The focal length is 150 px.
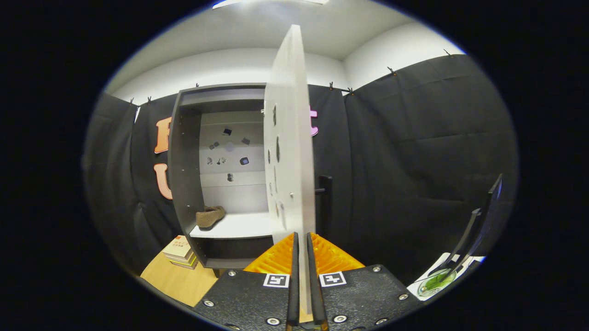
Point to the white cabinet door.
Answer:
[290, 138]

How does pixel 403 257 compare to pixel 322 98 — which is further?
pixel 322 98

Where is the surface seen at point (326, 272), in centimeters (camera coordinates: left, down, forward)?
(-1.8, 7.3, 7.3)

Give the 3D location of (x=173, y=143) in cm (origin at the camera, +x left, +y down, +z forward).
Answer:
(42.1, -11.0, 37.0)

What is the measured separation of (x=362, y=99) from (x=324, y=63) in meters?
1.008

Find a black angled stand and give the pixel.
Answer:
(469,231)

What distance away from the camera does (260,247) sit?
2.036 ft

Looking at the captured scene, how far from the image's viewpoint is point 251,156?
0.720 metres

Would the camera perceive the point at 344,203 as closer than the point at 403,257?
No

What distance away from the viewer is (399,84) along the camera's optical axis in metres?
0.638

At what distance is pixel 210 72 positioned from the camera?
99.9 cm

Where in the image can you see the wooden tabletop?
(179, 280)

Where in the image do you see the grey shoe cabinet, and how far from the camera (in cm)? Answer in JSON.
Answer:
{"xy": [184, 151], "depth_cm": 45.8}

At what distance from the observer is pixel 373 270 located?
0.198 ft

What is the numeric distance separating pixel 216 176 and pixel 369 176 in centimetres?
97.4

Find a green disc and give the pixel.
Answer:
(435,281)

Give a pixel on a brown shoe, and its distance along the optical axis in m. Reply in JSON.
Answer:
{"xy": [210, 216], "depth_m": 0.482}

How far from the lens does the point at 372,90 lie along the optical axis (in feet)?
2.825

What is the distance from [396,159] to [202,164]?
109.4 centimetres

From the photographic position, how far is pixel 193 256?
0.501 m

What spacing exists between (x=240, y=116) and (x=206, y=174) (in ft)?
1.230

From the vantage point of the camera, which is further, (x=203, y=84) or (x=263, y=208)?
(x=203, y=84)

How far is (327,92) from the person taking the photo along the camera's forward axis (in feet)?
3.338
